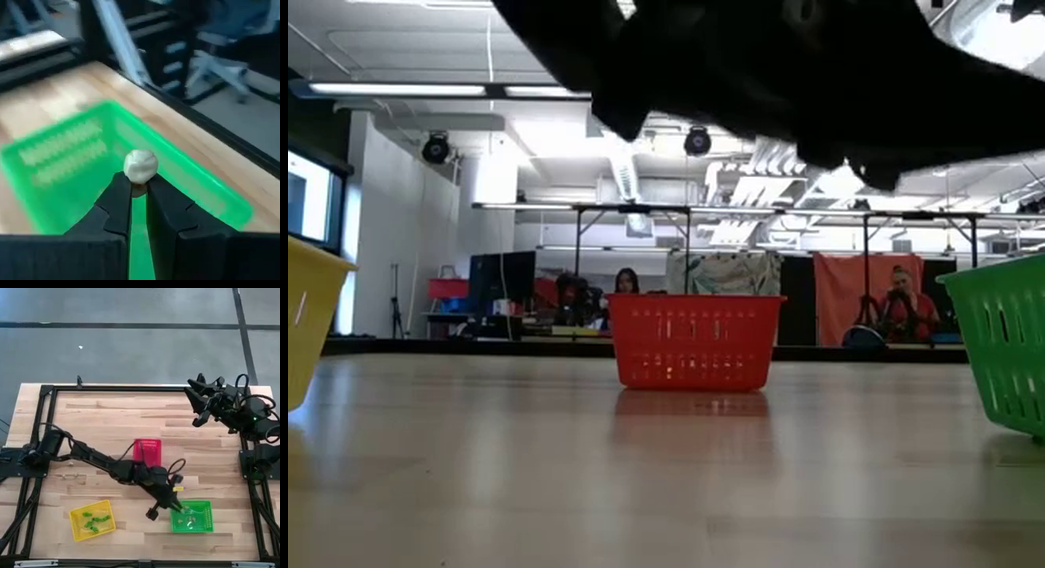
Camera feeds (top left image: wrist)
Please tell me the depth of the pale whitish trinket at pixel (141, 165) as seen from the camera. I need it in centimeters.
9.7 centimeters
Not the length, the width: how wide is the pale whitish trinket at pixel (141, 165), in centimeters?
1.3 centimeters
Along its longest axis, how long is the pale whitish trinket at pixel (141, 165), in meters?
0.019 meters
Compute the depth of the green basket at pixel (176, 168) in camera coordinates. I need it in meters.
0.193 meters
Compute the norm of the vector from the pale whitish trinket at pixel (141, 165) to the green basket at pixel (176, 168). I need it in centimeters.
10.4 centimeters
